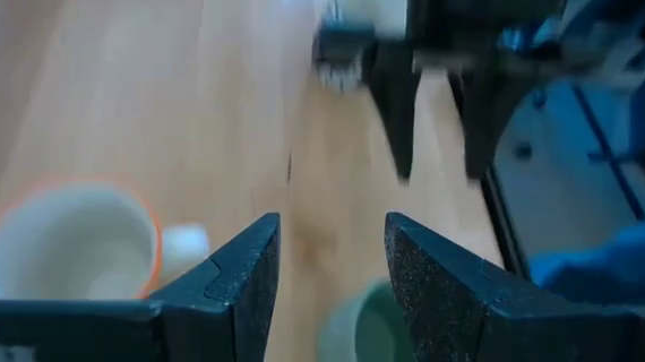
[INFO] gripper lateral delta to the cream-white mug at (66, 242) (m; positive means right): -0.165
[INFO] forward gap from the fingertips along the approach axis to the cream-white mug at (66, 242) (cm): 11.2
